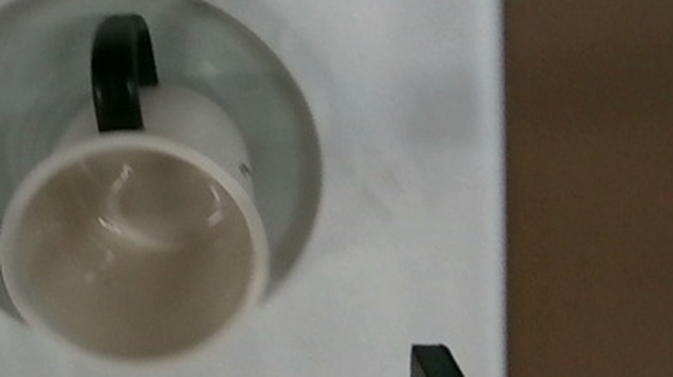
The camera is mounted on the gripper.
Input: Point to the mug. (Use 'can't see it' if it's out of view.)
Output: (135, 246)
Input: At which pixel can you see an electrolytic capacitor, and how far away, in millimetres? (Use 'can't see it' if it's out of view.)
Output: can't see it
